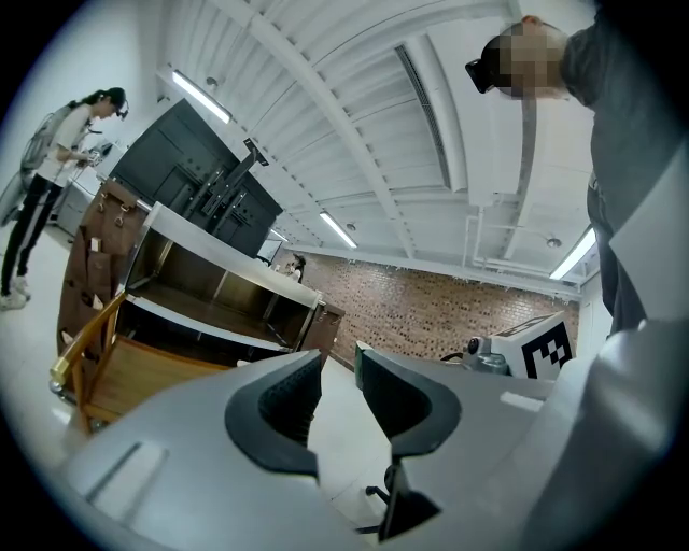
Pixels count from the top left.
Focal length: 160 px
Does pixel (395,283) fall at a range of less than 700 centimetres from the camera? Return a boolean.
Answer: true
depth of pixel (220,163)
In centimetres, please. Number only.
Answer: 76
I'm checking: pixel (340,138) further than 300 centimetres from the camera? Return a boolean.
Answer: false
Pixel (299,323) — depth? In centimetres, please. Number only.
Answer: 76
Tell me the distance from the camera to pixel (364,165). In centimetres, please. Number only.
Answer: 178
From this vantage point, how far off is pixel (427,310)? In centimetres, please. Number only.
Answer: 285
